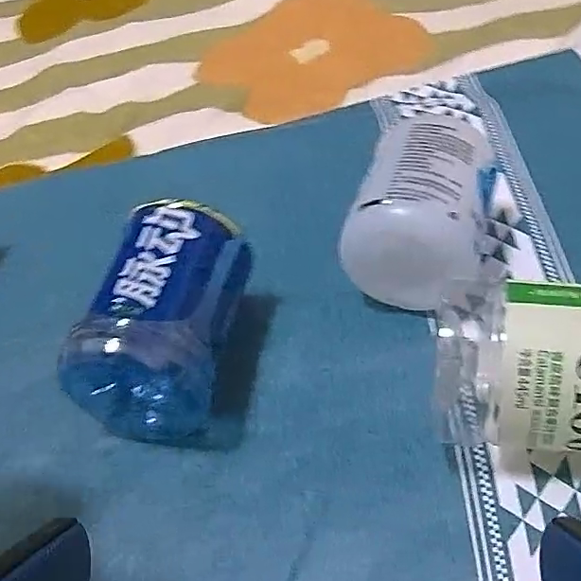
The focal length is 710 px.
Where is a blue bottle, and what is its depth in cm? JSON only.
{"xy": [138, 362], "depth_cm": 25.8}
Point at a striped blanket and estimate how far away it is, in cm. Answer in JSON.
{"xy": [290, 12], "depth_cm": 86.2}
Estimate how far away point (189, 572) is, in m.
0.265
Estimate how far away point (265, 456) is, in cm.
28.9
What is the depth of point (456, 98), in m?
0.424
